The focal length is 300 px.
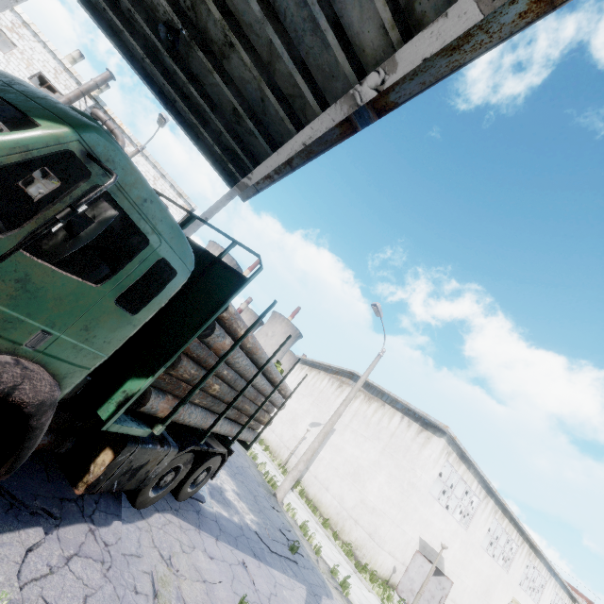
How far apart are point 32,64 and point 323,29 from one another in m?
27.7

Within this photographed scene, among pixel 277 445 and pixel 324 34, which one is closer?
pixel 324 34

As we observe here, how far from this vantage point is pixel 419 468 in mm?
16297

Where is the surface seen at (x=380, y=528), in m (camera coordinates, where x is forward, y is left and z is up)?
(15.35, -4.01, -11.54)

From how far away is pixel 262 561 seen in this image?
765 centimetres

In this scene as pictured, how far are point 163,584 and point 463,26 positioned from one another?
8.52 meters

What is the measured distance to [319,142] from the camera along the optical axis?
22.9 ft

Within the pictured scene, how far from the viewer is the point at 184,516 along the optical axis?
262 inches

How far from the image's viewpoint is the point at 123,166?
2.40 metres

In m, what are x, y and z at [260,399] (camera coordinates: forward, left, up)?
(7.48, 1.04, -2.42)

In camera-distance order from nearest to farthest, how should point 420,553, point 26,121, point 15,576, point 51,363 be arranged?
point 51,363, point 15,576, point 26,121, point 420,553

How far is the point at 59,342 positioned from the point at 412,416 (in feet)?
64.3

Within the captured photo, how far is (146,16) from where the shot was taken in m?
7.73

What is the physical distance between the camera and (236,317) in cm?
441

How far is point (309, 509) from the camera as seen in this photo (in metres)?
16.5

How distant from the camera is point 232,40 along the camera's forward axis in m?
6.52

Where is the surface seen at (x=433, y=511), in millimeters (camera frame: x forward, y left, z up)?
(16859, -7350, -11723)

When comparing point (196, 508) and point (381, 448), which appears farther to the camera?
point (381, 448)

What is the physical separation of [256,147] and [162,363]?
7653 mm

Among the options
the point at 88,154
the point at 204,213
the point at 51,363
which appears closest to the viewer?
the point at 88,154

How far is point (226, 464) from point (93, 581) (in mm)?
9331

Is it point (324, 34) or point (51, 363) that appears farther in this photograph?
point (324, 34)

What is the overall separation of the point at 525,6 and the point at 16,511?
8.53 metres
